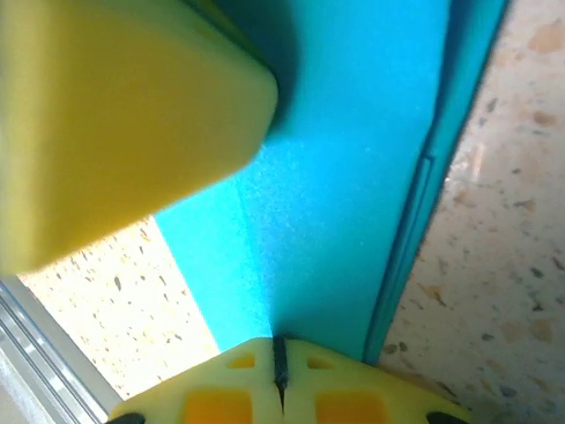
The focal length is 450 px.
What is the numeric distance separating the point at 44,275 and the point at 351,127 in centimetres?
16.5

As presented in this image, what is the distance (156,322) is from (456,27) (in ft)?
0.364

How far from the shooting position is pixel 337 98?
6.2 cm

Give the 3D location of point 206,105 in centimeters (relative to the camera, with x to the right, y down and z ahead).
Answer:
(-0.9, -1.3, 5.5)

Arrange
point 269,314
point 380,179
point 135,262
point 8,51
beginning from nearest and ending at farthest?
point 8,51 < point 380,179 < point 269,314 < point 135,262

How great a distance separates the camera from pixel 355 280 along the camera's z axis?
7.4 centimetres

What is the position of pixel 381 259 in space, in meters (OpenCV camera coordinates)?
(0.015, 0.007, 0.069)

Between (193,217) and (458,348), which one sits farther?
(193,217)

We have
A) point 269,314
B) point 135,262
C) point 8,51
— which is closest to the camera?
point 8,51

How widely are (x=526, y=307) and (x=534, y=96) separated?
0.088ft

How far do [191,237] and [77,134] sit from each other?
0.194 feet

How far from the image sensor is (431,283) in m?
0.066

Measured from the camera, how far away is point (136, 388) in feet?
0.527

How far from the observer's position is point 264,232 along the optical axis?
0.272 ft

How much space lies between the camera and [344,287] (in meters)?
0.076

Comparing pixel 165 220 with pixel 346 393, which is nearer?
pixel 346 393

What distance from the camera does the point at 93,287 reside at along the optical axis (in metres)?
0.152

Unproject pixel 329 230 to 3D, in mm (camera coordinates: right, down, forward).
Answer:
(8, 3, 73)

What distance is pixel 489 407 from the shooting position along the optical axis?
0.221ft

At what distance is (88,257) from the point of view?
0.145 metres

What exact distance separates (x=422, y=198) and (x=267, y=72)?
1.09 inches

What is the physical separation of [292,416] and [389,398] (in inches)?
0.60

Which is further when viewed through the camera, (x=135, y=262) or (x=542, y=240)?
(x=135, y=262)
